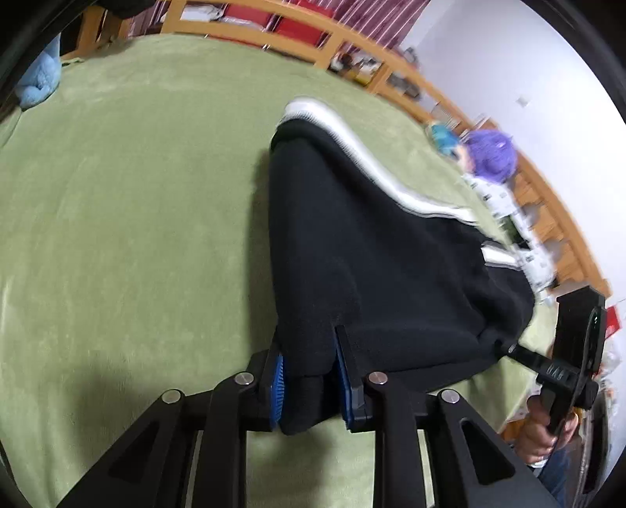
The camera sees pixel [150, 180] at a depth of 6.5 inches.
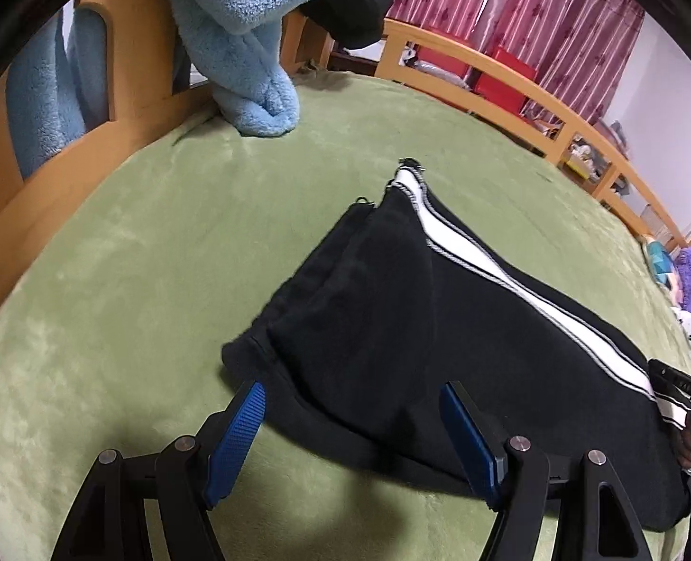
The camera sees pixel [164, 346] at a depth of 5.9 inches.
